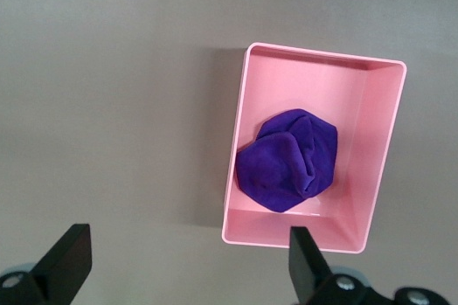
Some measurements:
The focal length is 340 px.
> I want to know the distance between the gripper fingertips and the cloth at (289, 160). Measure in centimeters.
approximately 44.0 cm
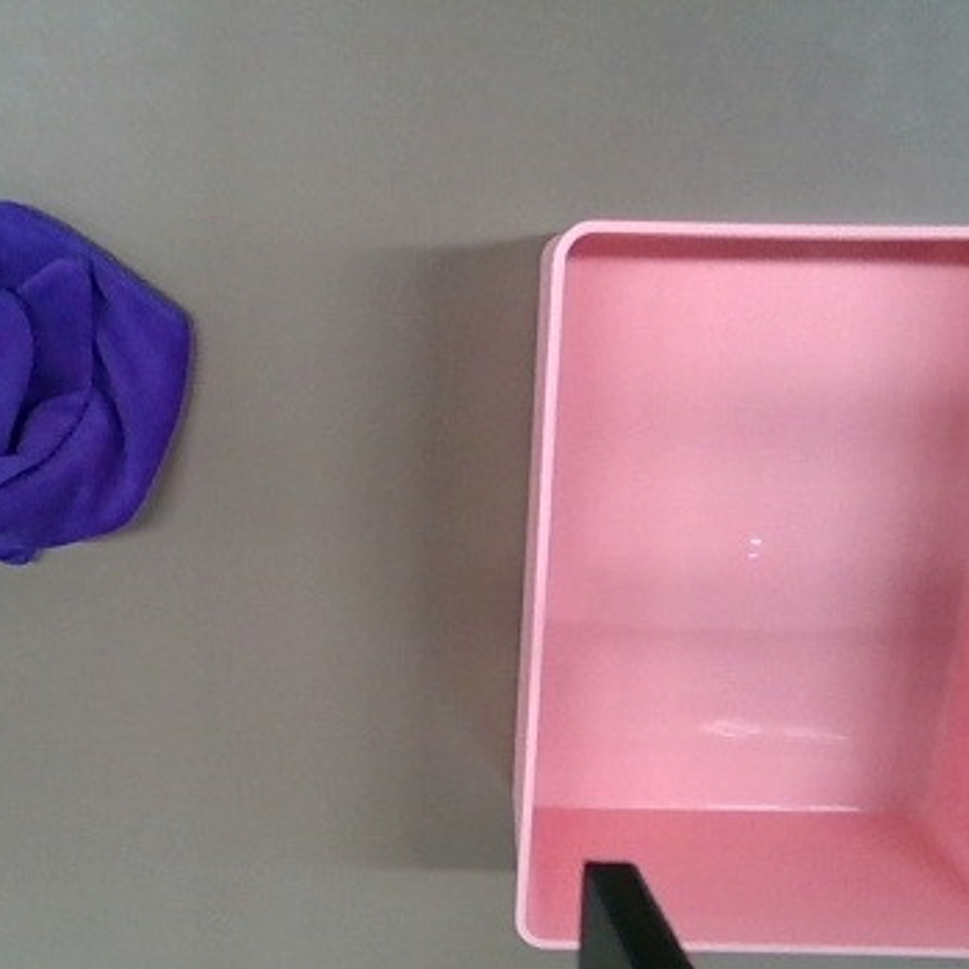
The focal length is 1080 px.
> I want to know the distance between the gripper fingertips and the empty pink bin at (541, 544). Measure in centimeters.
approximately 29.1 cm
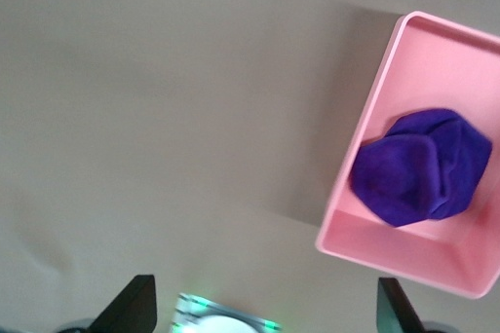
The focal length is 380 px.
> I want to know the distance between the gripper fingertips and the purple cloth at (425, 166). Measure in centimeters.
approximately 38.6 cm
